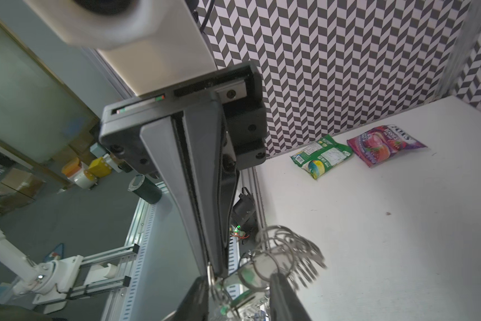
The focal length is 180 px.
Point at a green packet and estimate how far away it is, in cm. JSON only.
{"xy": [320, 155], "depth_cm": 64.3}
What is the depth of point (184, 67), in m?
0.109
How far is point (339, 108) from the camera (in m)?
0.643
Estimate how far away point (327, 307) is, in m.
0.418
